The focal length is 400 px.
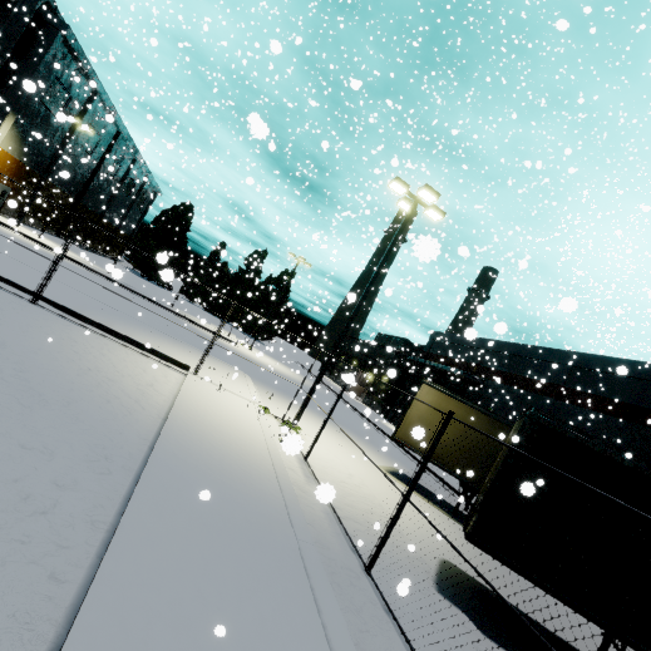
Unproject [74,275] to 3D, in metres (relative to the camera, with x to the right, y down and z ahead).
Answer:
(-15.30, -2.94, 25.60)

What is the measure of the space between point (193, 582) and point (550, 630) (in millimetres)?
8909

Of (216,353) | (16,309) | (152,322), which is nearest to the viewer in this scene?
(16,309)

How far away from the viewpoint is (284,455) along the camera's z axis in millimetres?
10738

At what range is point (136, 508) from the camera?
488cm

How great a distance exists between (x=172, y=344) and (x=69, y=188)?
4221cm

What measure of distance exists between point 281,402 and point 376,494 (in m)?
8.62

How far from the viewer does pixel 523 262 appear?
689 centimetres

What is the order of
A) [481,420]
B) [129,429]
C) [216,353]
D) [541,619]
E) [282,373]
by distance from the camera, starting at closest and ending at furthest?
1. [129,429]
2. [541,619]
3. [481,420]
4. [216,353]
5. [282,373]

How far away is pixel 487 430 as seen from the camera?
47.8 ft

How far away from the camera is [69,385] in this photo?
8022 mm

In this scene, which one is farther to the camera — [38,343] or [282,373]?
[282,373]

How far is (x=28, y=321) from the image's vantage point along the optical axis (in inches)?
424

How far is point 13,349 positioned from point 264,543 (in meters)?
6.64

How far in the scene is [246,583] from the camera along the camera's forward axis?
4.50 meters

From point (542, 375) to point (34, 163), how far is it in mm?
48399

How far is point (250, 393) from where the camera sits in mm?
16150

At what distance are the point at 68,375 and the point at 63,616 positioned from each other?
6.28m

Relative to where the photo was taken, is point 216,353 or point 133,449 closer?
point 133,449

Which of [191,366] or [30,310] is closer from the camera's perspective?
[30,310]

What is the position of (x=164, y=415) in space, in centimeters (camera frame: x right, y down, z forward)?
(-358, 206, 908)

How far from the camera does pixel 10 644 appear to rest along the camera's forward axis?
2.86 meters

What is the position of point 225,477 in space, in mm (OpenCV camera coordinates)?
(-1771, 2728, 7094)
